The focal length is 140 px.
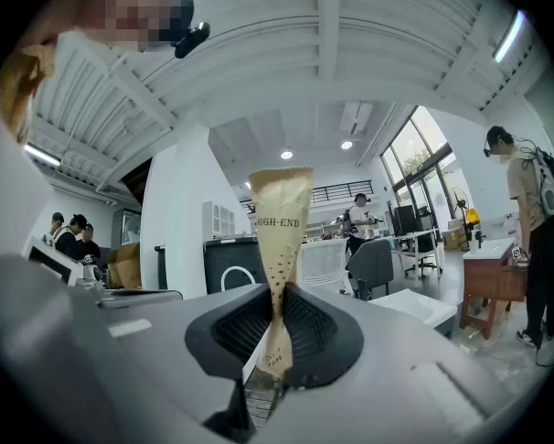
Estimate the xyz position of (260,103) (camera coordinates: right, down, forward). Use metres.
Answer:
(-0.183, -1.249, 1.174)

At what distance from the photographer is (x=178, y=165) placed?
1.066m

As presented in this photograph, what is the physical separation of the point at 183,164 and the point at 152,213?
940mm

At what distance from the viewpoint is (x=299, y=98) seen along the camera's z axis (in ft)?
3.686

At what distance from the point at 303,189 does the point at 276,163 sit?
6560 mm

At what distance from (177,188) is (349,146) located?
6273 millimetres

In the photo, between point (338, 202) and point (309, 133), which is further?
point (338, 202)

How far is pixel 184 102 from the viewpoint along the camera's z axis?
3.664ft

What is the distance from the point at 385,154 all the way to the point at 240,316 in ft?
22.976

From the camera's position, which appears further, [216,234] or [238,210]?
[238,210]

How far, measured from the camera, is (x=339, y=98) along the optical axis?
42.61 inches

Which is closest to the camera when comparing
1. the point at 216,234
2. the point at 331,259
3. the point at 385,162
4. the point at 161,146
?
the point at 331,259

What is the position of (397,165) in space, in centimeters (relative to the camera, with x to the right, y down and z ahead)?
(459.6, -211.8, 399.9)

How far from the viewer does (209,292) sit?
109.6 cm

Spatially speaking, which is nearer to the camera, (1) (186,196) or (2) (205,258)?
(1) (186,196)

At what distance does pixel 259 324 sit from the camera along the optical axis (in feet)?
0.297

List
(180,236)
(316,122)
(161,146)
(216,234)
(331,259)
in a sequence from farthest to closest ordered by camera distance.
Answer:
1. (316,122)
2. (216,234)
3. (161,146)
4. (331,259)
5. (180,236)

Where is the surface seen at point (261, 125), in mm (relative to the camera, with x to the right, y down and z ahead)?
(-538, -3369, 4203)

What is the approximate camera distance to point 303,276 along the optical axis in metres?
1.078

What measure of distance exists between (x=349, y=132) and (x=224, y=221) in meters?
5.427

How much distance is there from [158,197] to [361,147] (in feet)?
23.046

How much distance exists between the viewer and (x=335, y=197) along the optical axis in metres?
5.983

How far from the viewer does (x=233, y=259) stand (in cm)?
116.0
